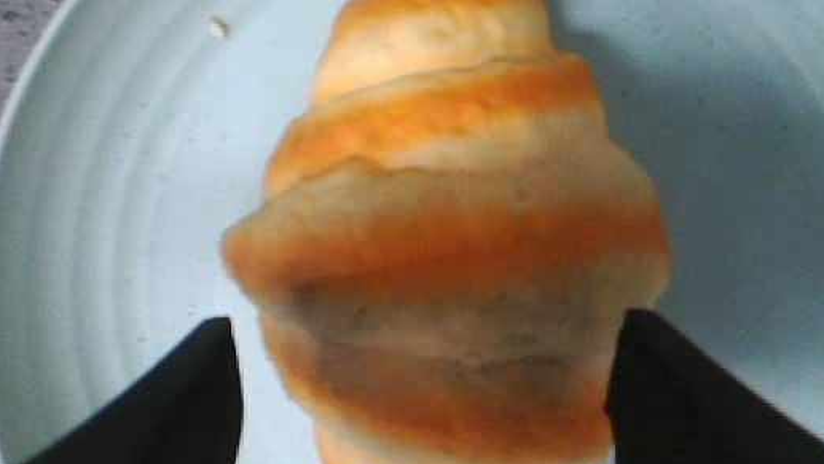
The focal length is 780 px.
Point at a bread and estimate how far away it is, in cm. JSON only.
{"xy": [453, 239], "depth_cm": 12.6}
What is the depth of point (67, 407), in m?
0.173
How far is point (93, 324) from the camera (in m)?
0.176
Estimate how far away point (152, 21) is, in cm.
16.3
